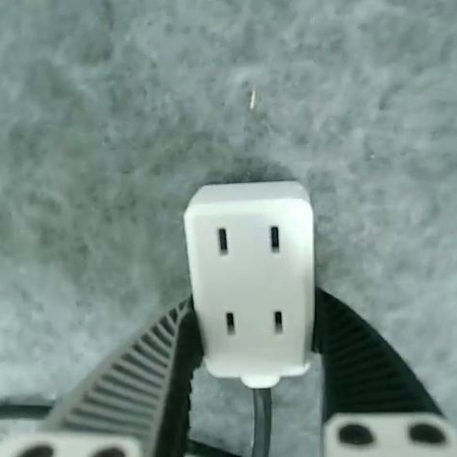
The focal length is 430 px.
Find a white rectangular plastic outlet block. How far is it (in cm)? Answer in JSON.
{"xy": [249, 232], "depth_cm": 10.2}
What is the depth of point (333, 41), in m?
0.107
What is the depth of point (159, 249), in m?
0.130
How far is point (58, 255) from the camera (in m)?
0.132
